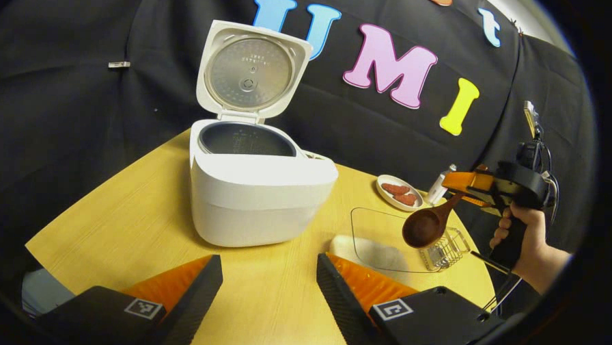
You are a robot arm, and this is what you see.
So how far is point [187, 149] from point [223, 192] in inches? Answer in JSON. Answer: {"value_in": 17.6}
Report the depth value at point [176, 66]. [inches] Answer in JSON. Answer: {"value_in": 26.6}
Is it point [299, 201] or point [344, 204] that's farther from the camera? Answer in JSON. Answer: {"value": "point [344, 204]"}
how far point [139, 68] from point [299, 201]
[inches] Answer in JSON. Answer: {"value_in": 35.8}
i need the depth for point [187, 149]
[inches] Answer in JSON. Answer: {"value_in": 23.7}
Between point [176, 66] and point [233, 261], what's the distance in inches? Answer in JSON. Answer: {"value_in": 33.5}
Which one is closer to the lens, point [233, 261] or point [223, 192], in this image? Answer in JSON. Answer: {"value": "point [223, 192]"}
